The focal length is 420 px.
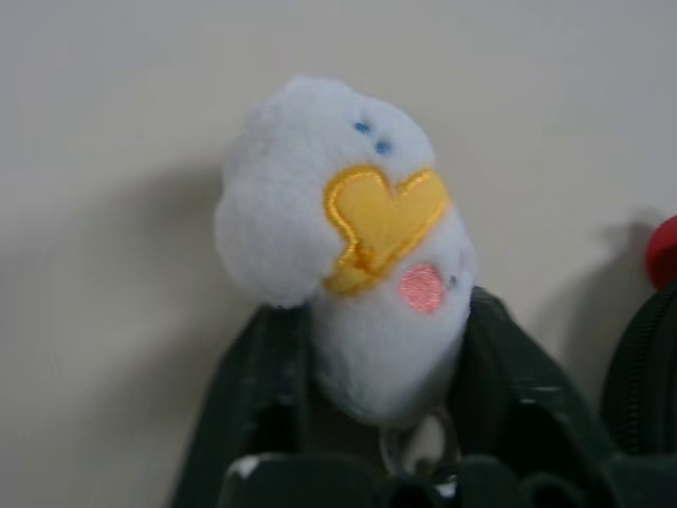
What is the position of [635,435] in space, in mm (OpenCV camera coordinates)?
(62, 39, 88)

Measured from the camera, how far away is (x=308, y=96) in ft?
0.27

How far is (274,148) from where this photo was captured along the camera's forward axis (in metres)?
0.08

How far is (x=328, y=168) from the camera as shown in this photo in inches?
3.01

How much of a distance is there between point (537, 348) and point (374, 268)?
0.102 feet

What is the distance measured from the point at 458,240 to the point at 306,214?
0.03 m

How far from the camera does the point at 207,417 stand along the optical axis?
0.206ft

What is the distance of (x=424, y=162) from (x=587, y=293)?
0.234 ft

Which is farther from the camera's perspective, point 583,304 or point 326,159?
point 583,304

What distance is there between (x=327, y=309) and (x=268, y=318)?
1.1 centimetres

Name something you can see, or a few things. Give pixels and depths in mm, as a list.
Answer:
- white-yellow charm (348, 243): 73 mm

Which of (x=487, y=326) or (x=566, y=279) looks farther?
(x=566, y=279)

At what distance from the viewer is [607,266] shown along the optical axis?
12.7 centimetres

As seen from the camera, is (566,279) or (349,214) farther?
(566,279)

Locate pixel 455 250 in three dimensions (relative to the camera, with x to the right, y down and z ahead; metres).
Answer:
(0.021, -0.001, 0.080)

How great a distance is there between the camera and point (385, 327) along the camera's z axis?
0.07m

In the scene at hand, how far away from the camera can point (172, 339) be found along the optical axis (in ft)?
0.29

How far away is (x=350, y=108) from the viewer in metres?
0.08
